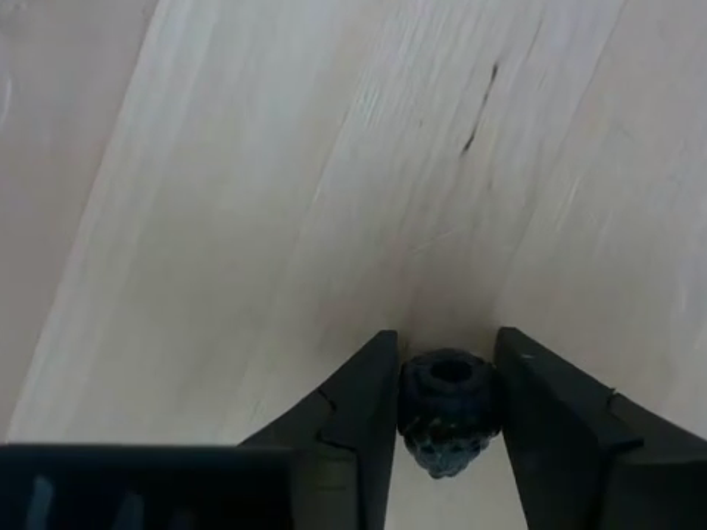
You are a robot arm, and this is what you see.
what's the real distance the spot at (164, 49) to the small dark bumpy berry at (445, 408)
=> About 8.9cm
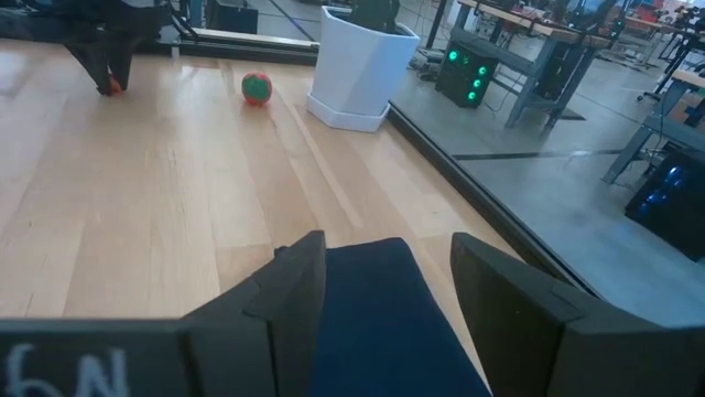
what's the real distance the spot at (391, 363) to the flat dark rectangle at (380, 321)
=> About 3.0cm
